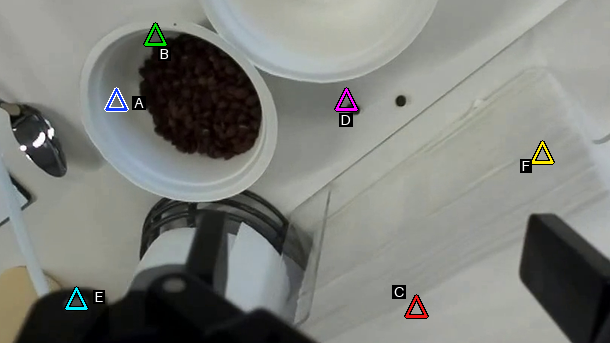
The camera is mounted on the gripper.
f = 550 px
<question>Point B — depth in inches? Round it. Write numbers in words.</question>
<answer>Seventeen inches.</answer>
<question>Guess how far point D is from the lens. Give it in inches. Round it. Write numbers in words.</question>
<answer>Eighteen inches.</answer>
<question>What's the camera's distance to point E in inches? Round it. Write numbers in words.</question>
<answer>Four inches.</answer>
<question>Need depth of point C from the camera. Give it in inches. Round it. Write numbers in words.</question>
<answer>Fourteen inches.</answer>
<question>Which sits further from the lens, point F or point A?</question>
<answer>Point A.</answer>
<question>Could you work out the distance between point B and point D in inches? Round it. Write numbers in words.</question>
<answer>Six inches.</answer>
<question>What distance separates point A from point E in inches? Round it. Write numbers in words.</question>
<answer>Fourteen inches.</answer>
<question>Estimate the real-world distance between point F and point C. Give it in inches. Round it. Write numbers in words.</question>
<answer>Five inches.</answer>
